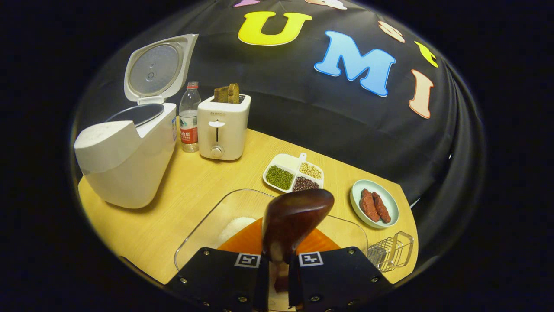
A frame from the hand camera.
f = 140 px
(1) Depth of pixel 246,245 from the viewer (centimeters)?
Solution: 7.9
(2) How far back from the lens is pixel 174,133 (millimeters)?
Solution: 275
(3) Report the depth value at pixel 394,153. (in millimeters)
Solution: 526
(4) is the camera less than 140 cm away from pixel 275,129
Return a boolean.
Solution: True
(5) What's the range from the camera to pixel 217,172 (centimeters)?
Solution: 32.2
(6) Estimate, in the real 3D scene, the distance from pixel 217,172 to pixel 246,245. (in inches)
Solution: 10.9
